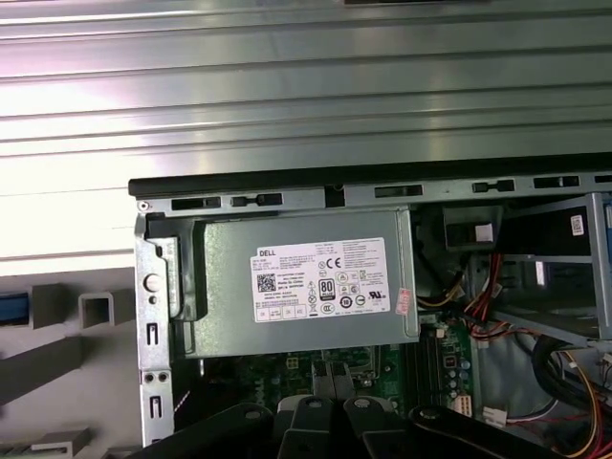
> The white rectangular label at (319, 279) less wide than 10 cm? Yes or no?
yes
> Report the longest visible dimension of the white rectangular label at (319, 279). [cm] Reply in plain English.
A ruler laid along the white rectangular label at (319, 279) would read about 7.7 cm.
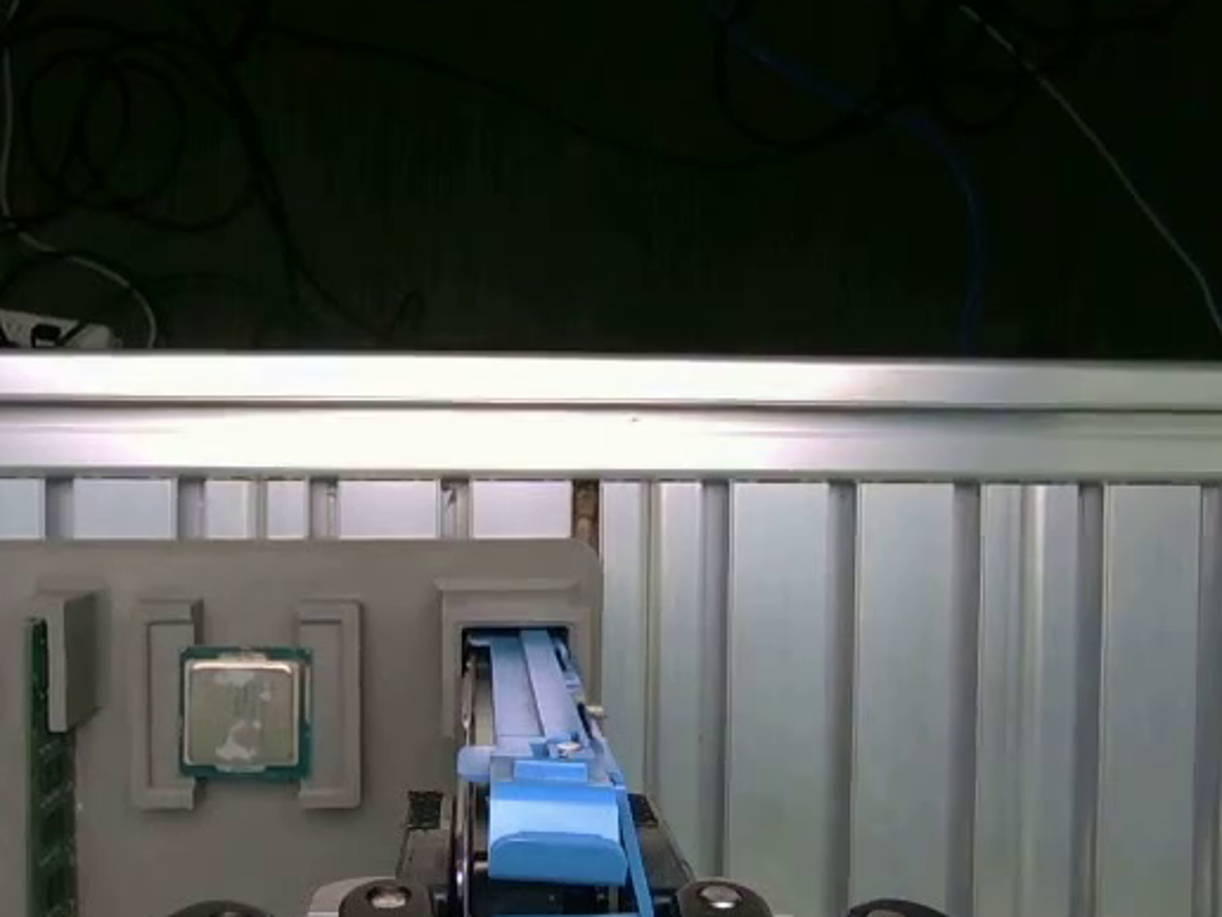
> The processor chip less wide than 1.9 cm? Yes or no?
no
